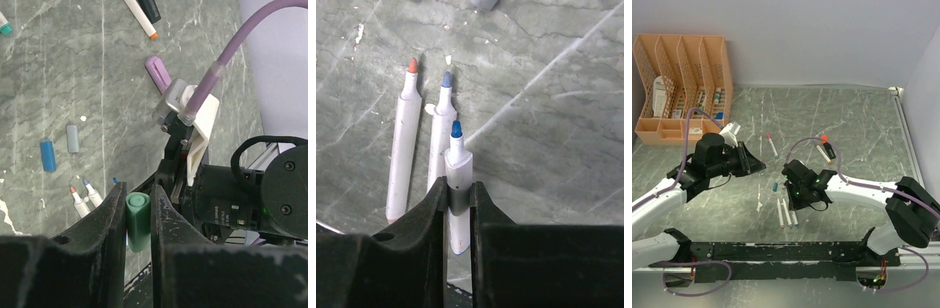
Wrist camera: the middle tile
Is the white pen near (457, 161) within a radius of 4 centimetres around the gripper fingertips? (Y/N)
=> Y
